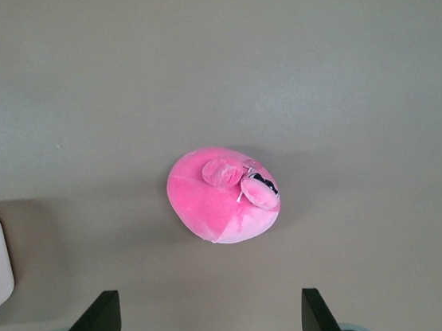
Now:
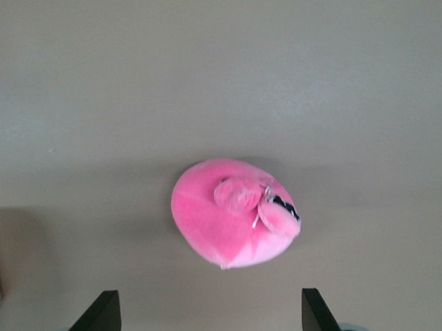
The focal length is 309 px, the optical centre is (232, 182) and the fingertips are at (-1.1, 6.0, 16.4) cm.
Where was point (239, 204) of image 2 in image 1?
[223, 178]
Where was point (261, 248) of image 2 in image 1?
[246, 221]
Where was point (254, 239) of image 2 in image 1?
[239, 213]
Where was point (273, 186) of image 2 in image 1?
[255, 167]
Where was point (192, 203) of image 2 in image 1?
[184, 184]
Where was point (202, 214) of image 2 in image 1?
[193, 193]
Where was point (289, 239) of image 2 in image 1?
[272, 215]
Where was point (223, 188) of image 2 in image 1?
[209, 166]
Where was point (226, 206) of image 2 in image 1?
[212, 182]
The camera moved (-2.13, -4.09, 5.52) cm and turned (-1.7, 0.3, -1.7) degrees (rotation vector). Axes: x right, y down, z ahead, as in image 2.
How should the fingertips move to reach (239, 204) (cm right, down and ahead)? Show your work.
Same point in image 1: (223, 178)
Lens distortion: small
Without the rotation = (223, 178) rotated by (1.7, -0.3, 1.7) degrees = (222, 169)
Shift in y = 169 − 204 = -35 px
Pixels from centre = 169 − 182 = -13 px
Depth = (focal length × move down − pixels from centre × move ahead) / shift = (309 × (-4.09) − (-13) × 5.52) / (-35) = (-1263.81 − (-71.76)) / (-35) = -1192.05 / (-35) = 34.1 cm
Right of the camera = (x − centre x) × depth / focal length = (239 − 232) × 34.1 / 309 = 0.8 cm
Down from the camera = (y − centre y) × depth / focal length = (204 − 182) × 34.1 / 309 = 2.4 cm
From the fingertips = (right, down, depth) − fingertips = (0.8, 2.4, 34.1) − (-1.1, 6.0, 16.4) = (1.9, -3.6, 17.7) cm
Between the fingers? no
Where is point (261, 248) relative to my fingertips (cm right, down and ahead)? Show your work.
Same point in image 1: (246, 221)
Lens distortion: small
Without the rotation = (246, 221) rotated by (1.7, -0.3, 1.7) degrees = (243, 212)
Shift in y = 212 − 248 = -36 px
Pixels from centre = 212 − 182 = 30 px
Depth = (focal length × move down − pixels from centre × move ahead) / shift = (309 × (-4.09) − 30 × 5.52) / (-36) = (-1263.81 − 165.6) / (-36) = -1429.41 / (-36) = 39.7 cm
Right of the camera = (x − centre x) × depth / focal length = (261 − 232) × 39.7 / 309 = 3.7 cm
Down from the camera = (y − centre y) × depth / focal length = (248 − 182) × 39.7 / 309 = 8.5 cm
From the fingertips = (right, down, depth) − fingertips = (3.7, 8.5, 39.7) − (-1.1, 6.0, 16.4) = (4.8, 2.5, 23.3) cm
Between the fingers? no
